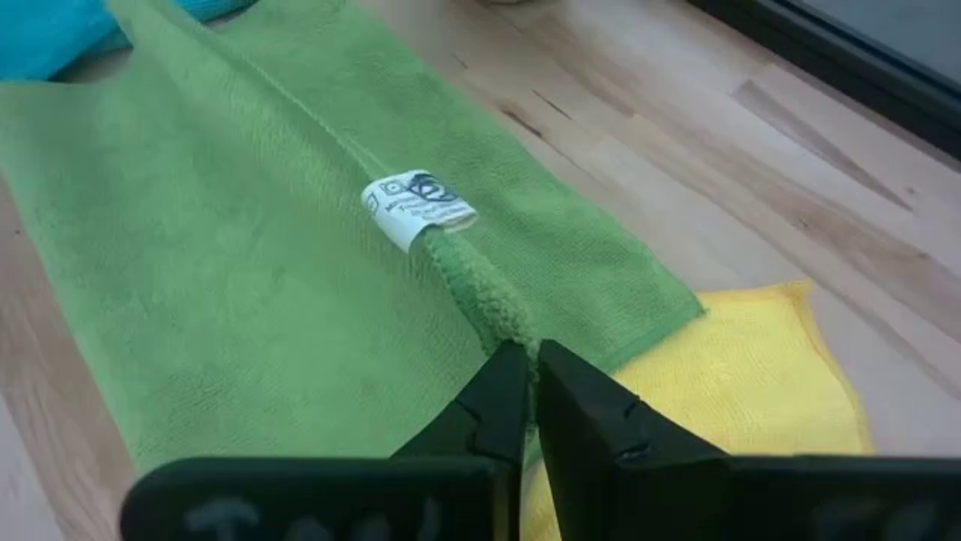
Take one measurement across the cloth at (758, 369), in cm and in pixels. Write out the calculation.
Real size ≈ 8.9 cm
Opposite edges: (619, 371), (838, 368)
Size in the image = √((838 - 619)² + (371 - 368)²) = 219 px
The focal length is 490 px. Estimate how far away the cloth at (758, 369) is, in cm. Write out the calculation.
Distance from the camera = focal length · real size / size in the image = 490 · 8.9 / 219 = 19.9 cm
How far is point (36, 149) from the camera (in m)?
0.236
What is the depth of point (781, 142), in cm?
25.0
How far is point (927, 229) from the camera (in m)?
0.226
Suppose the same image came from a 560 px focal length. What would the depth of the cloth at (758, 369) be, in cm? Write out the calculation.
Distance from the camera = focal length · real size / size in the image = 560 · 8.9 / 219 = 22.8 cm
